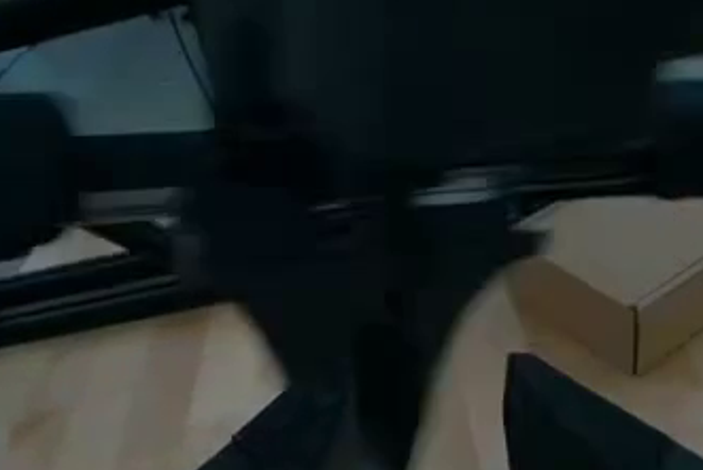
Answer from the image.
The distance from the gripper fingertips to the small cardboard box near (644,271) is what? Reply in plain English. The gap between the jaw tips and the small cardboard box is about 0.305 metres.
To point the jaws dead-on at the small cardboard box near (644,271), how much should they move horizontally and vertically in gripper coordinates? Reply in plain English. In gripper coordinates, pointing the fingers straight at the small cardboard box near (644,271) calls for a shift of 0.146 metres to the right and 0.079 metres down.
